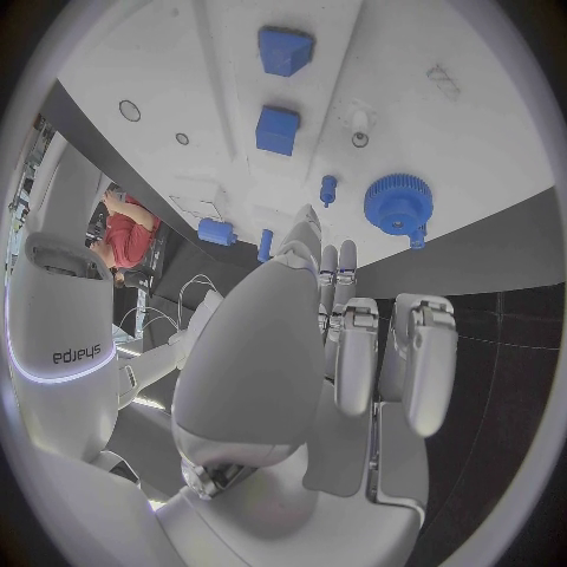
Camera distance of the spot at pixel (171, 285)?
=> 100.7 cm from the camera.
Using depth, how far is the blue gear located at (397, 202) from the spot at pixel (285, 180)?
=> Best guess: 9.6 cm.
distance from the spot at pixel (194, 175) to the spot at pixel (171, 285)?
=> About 113.3 cm apart.
What depth would a depth sensor at the camera report for the spot at pixel (248, 165)?
=> Looks like 12.0 cm.
Tell me how far into the scene the spot at pixel (360, 184) sits, measured from the camera.
=> I'd estimate 11.8 cm.
Which is at a greater distance from the camera, the spot at pixel (326, 158) or the spot at pixel (299, 182)?
=> The spot at pixel (299, 182) lies farther out.
